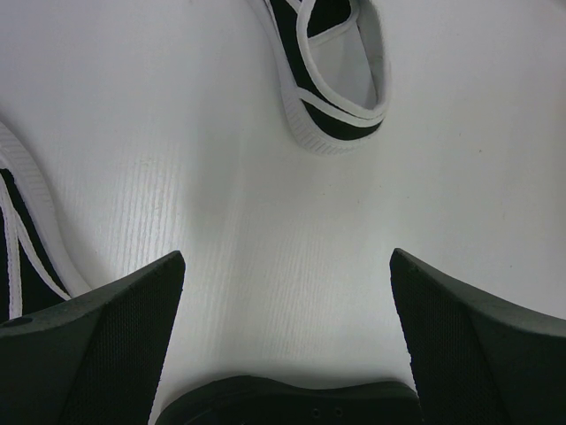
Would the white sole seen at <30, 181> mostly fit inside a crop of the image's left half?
Yes.
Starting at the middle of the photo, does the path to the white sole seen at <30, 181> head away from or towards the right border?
Away from.
